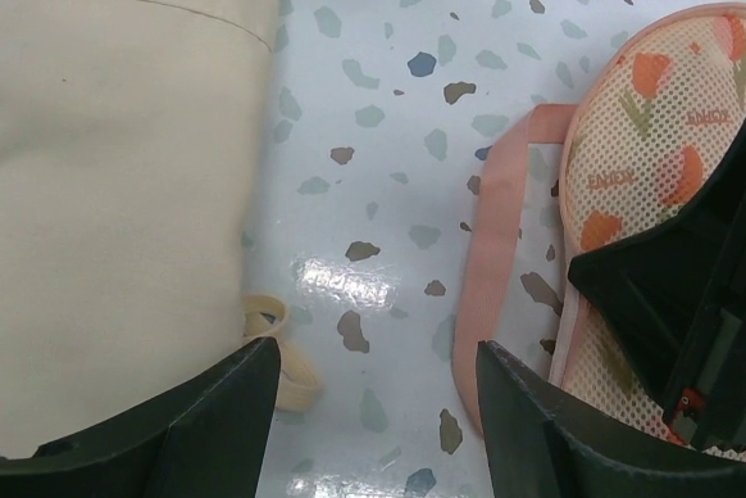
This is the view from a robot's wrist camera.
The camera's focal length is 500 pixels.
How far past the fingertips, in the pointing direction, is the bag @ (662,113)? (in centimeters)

Approx. 12.7 cm.

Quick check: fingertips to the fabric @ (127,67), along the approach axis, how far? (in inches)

That'd be 3.0 in.

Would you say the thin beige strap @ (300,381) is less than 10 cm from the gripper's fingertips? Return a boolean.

true

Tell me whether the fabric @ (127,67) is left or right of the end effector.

Pretty sure it's left.

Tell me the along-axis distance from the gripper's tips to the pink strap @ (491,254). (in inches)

2.9 in along the approach axis.

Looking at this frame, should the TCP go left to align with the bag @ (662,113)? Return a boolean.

false

